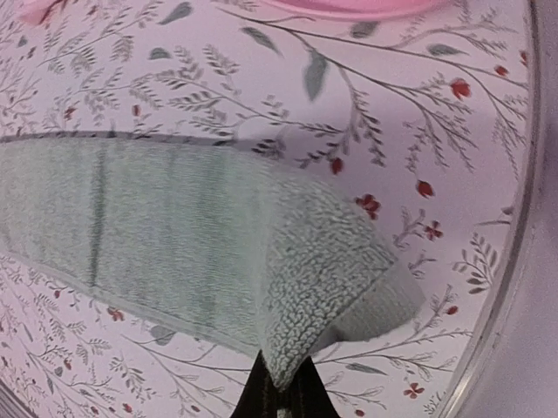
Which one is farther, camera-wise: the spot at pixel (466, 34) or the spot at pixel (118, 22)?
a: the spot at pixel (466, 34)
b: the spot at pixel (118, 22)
b
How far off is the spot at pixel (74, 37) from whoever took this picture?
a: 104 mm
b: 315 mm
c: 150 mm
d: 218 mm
d
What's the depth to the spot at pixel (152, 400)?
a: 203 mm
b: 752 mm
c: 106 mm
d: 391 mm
a
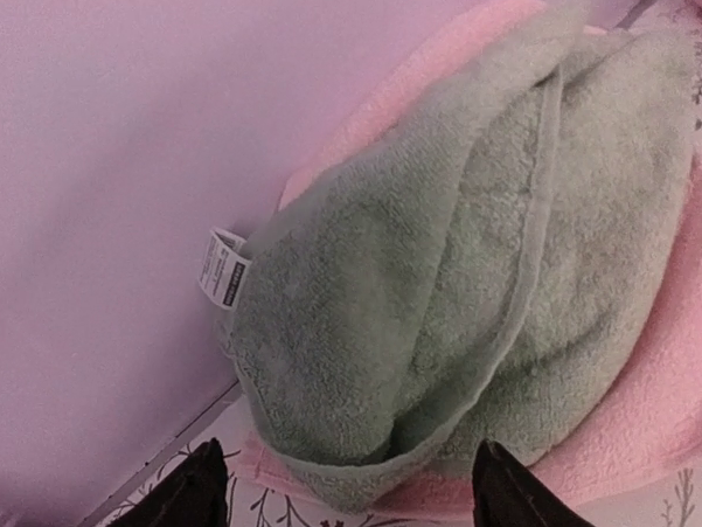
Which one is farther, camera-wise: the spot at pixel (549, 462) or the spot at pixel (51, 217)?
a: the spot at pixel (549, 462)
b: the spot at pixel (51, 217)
b
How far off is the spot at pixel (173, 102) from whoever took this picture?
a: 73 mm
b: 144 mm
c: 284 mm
b
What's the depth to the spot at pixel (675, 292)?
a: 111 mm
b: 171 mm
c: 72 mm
a
